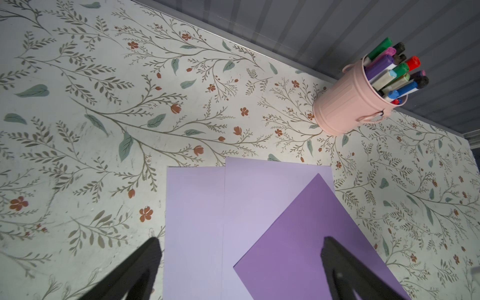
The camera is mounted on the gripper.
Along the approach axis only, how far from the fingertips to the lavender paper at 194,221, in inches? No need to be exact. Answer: 4 in along the approach axis.
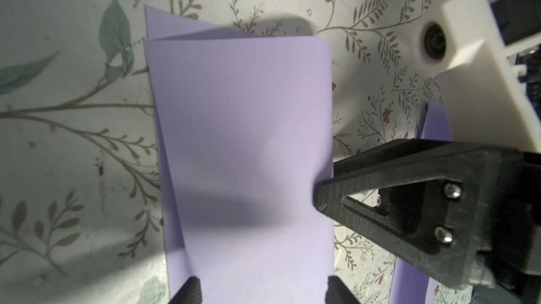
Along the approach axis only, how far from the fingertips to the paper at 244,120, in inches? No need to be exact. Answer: 2 in along the approach axis.
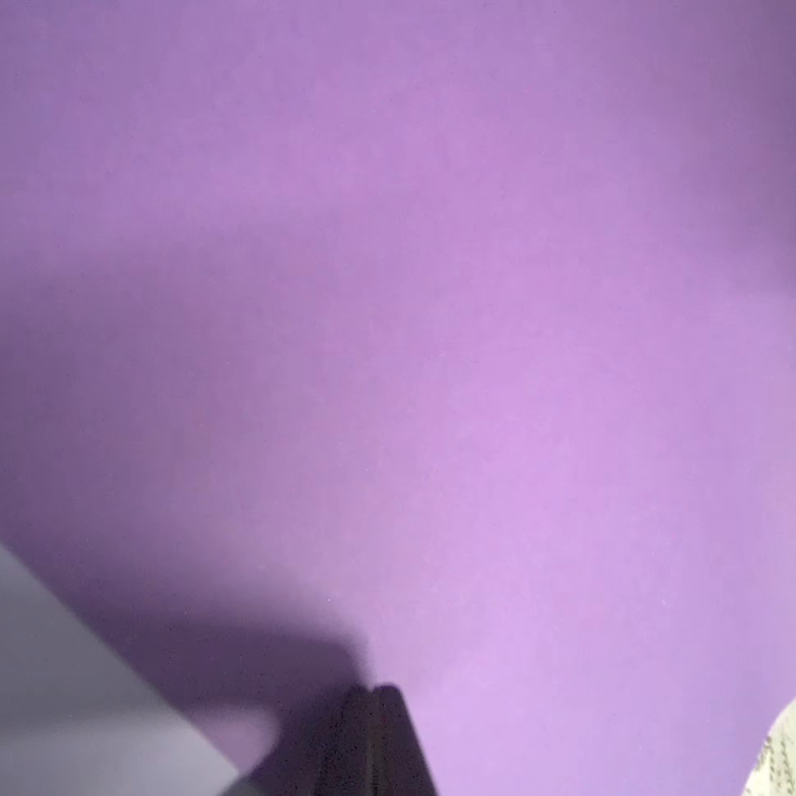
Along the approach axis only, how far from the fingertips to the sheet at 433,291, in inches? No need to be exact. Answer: 1 in along the approach axis.
